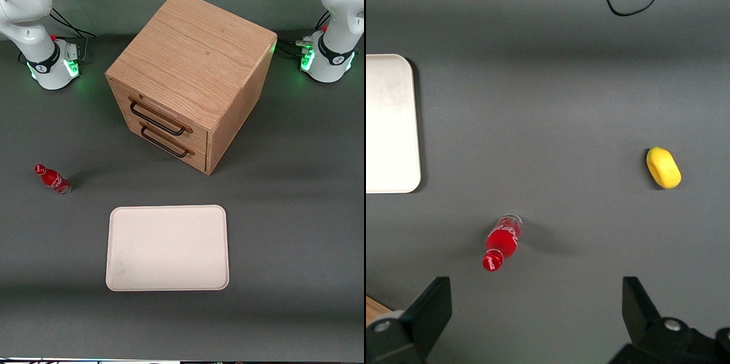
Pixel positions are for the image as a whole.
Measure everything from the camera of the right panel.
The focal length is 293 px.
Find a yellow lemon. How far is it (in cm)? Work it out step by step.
Pixel: (663, 168)
Edges: (652, 147), (673, 188)
Apparent span = sqrt((673 - 652)**2 + (188 - 147)**2) = 46 px
True span ~ 8.7 cm
Depth = focal length * true span / apparent span = 293 * 8.7 / 46 = 55.4 cm
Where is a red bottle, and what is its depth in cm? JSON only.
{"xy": [501, 241], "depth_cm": 47.7}
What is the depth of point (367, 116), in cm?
57.7
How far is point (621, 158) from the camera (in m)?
0.593
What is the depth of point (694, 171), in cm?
59.9
